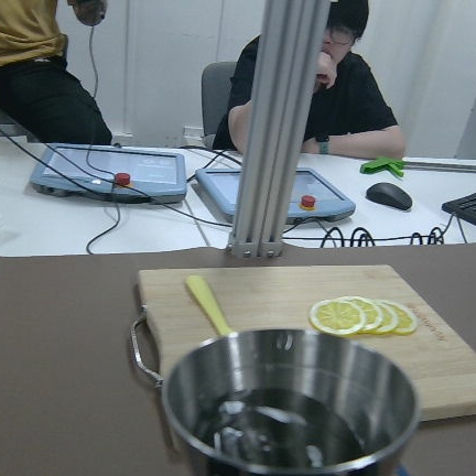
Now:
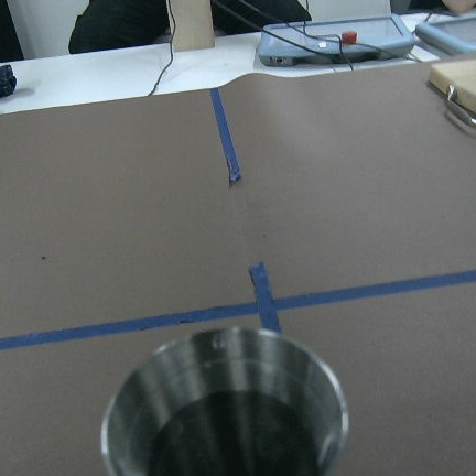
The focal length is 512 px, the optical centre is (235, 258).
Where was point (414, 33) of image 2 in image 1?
[193, 179]
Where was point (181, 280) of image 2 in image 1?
out of view
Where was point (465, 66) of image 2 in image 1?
[167, 278]
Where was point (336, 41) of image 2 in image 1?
[111, 180]
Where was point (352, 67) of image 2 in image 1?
[122, 209]
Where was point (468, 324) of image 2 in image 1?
out of view
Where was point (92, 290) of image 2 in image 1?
out of view
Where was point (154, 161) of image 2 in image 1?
out of view
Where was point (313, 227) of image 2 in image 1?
out of view
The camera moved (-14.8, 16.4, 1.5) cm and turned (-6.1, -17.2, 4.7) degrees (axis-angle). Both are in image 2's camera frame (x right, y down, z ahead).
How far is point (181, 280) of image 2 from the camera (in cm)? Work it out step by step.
Same point in image 1: out of view, so can't triangulate
Depth: about 32.4 cm
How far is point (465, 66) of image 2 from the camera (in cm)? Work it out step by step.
Same point in image 1: (167, 278)
Lens distortion: small
Corrected for the turn = (167, 278) rotated by (6.1, 17.2, -4.7) degrees = (322, 222)
Disparity in y = 222 - 66 = 156 px
Pixels from centre = 222 - 258 = -36 px
Depth = (focal length * move down - pixels from centre * move ahead) / disparity = (512 * 16.4 - (-36) * 1.5) / 156 = (8396.8 - (-54)) / 156 = 8450.8 / 156 = 54.2 cm
